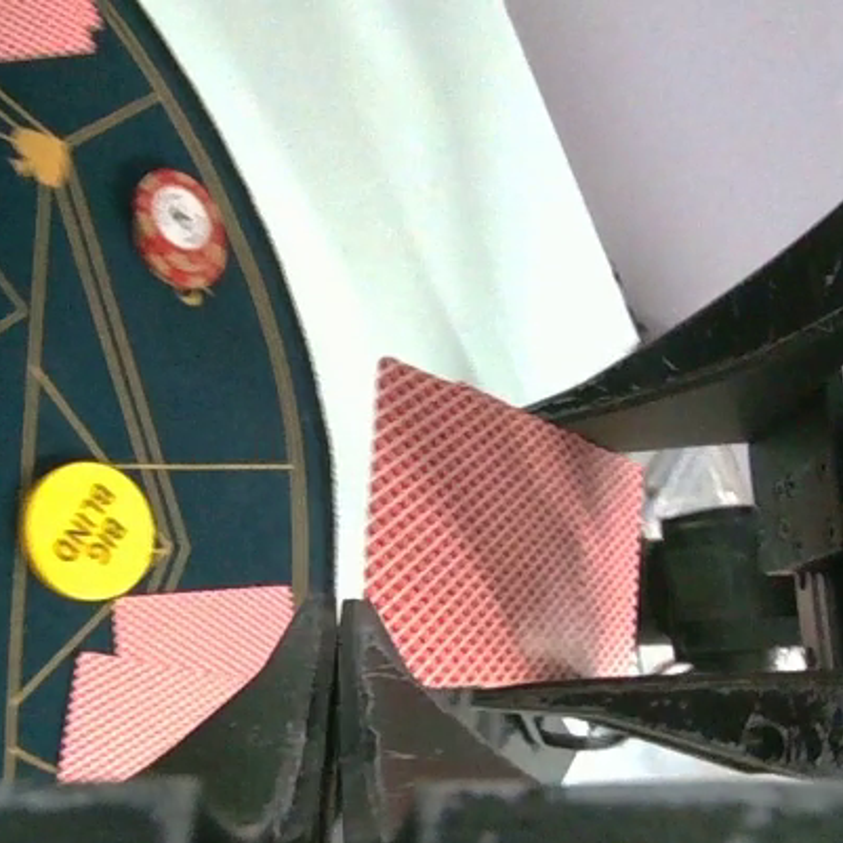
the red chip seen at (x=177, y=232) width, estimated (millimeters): 46
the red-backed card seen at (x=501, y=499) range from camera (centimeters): 20.4
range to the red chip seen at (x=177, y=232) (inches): 14.5
